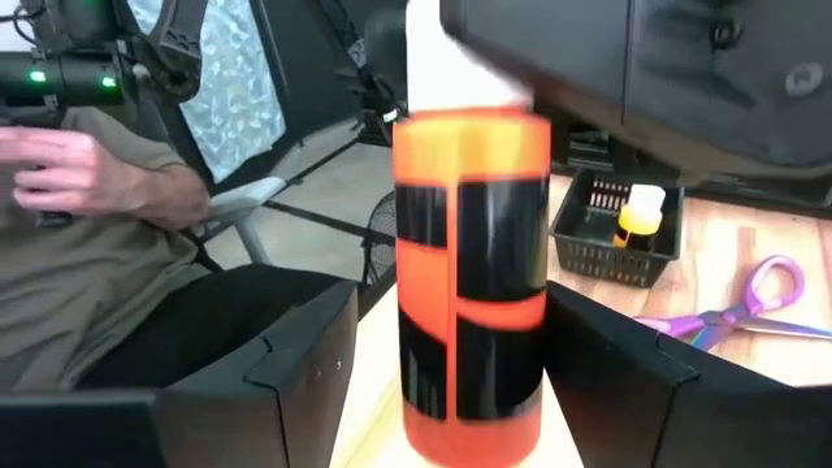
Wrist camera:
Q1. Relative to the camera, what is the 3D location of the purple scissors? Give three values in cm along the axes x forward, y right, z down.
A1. (36.8, 28.4, 7.1)

